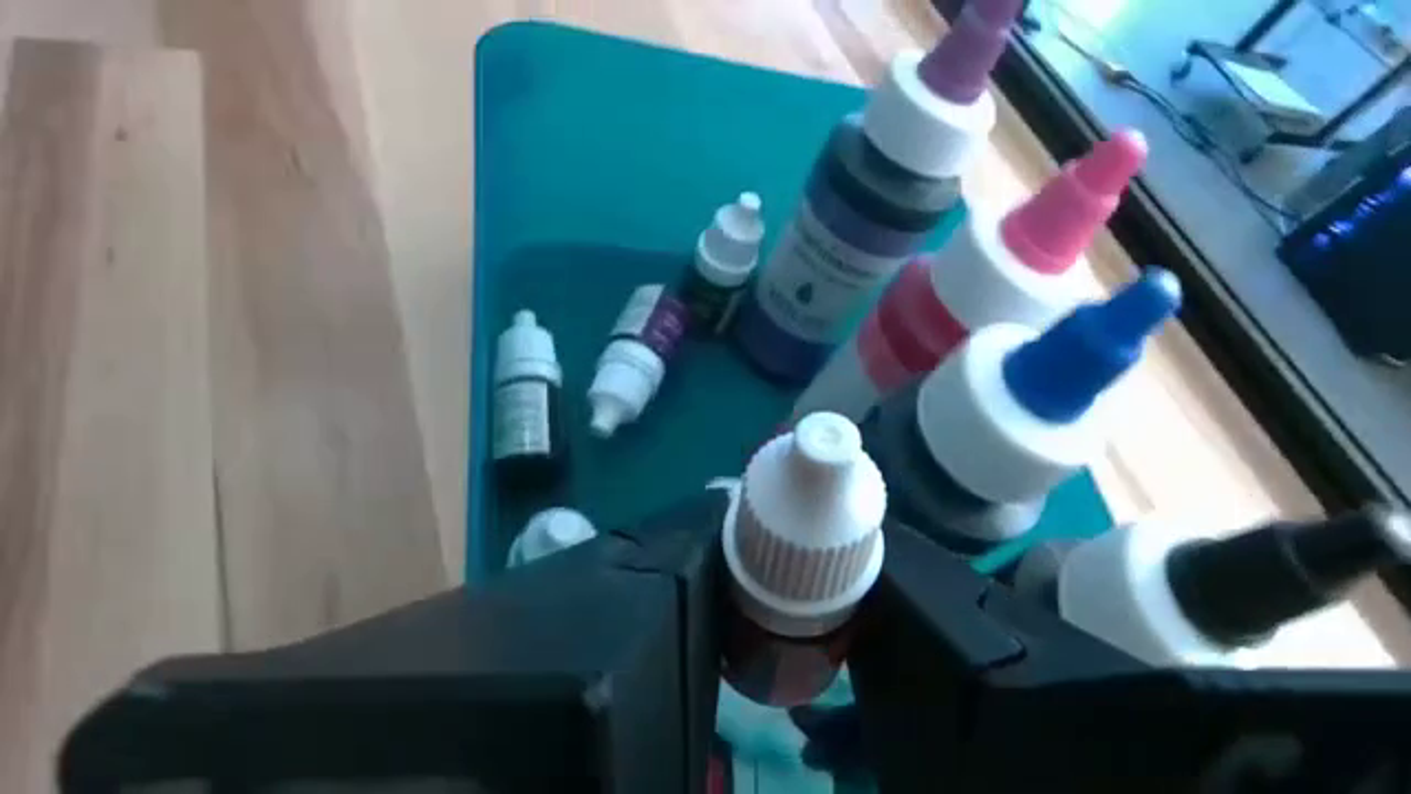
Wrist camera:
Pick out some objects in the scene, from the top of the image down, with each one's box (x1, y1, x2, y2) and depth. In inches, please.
- purple-capped ink bottle: [736, 0, 1021, 384], 6.5 in
- teal tray: [467, 22, 1111, 582], 8.1 in
- purple-capped ink bottle: [589, 285, 688, 439], 7.8 in

